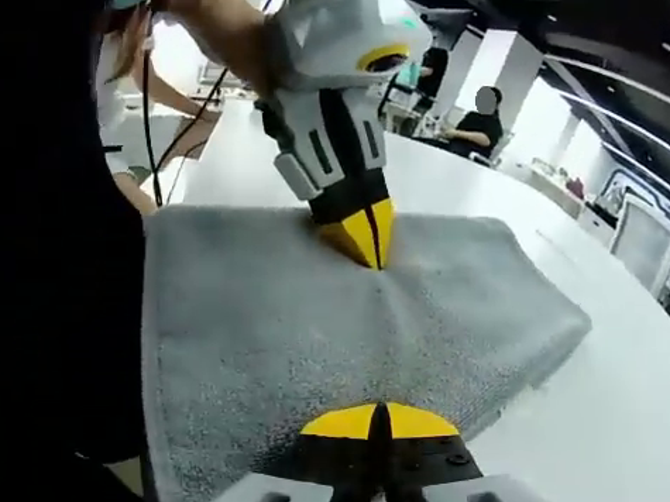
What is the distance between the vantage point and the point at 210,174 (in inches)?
10.64

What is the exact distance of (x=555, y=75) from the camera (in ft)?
11.616

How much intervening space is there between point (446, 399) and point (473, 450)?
0.102 feet

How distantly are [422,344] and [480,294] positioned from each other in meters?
0.085

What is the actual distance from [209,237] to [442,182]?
42.1cm

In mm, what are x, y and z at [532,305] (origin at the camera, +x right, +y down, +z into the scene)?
(172, 46, 217)

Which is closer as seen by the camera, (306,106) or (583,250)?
(306,106)

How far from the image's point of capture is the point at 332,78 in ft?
0.472

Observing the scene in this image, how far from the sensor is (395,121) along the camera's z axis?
222.0 centimetres

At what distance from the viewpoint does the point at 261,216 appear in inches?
7.92

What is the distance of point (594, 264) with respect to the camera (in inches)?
18.55

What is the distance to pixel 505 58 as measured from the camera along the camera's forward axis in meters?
3.047

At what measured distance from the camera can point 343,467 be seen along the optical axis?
0.208ft

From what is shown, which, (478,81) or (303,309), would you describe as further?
(478,81)

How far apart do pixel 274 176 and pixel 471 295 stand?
0.221 metres

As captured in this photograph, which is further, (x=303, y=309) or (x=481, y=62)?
(x=481, y=62)

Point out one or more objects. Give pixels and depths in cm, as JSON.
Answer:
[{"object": "towel", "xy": [270, 353], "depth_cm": 12.5}]

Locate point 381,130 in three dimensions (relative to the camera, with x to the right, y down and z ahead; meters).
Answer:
(0.031, -0.087, 0.200)
